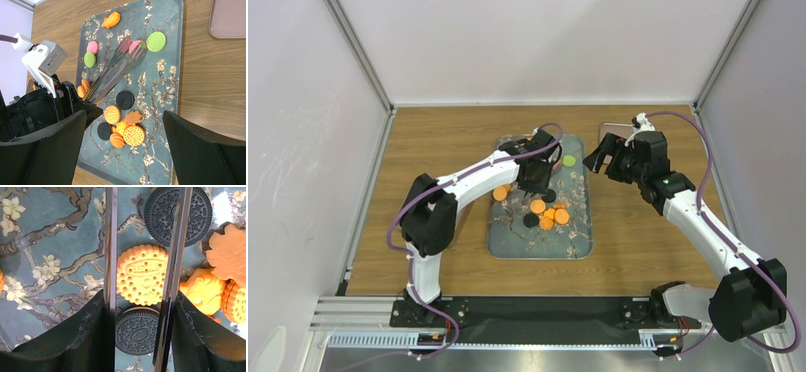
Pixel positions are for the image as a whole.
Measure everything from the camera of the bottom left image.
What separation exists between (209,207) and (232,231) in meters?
0.028

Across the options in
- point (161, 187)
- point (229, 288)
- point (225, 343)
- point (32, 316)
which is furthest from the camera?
point (32, 316)

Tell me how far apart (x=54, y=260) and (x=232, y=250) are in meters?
0.130

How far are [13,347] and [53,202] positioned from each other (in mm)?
138

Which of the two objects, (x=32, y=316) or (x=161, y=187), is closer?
(x=161, y=187)

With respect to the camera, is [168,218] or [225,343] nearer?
[225,343]

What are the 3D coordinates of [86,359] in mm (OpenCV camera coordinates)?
(-11, 25, 90)

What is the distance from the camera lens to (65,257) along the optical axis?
0.208 metres

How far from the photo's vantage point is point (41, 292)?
0.731 feet

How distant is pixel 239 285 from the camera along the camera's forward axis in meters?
0.183

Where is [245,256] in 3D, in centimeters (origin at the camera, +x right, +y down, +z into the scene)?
(8.4, -1.6, 18.2)

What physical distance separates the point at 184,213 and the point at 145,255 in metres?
0.077

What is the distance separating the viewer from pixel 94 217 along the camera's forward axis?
193mm

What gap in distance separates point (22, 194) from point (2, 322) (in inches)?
4.38

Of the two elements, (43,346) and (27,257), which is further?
(27,257)

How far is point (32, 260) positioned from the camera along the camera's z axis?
0.689 ft

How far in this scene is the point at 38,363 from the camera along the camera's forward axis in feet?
0.168

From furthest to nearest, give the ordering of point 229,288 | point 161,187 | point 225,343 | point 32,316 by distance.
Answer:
1. point 32,316
2. point 229,288
3. point 161,187
4. point 225,343

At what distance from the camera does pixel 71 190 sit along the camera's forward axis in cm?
18.5

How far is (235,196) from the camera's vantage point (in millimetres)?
185

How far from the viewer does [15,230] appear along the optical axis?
19.9 cm

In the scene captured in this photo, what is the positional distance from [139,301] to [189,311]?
10.5cm

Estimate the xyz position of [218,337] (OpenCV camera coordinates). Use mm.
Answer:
(29, 17, 83)
